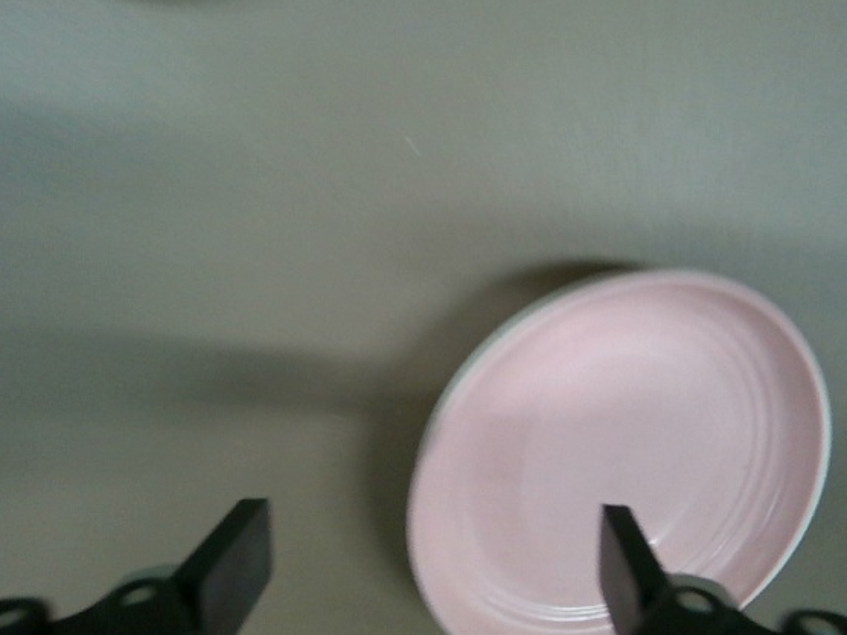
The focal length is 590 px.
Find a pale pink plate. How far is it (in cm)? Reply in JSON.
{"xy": [661, 393], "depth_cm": 26.1}
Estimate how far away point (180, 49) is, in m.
0.210
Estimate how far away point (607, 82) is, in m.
0.238
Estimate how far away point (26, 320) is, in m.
0.224
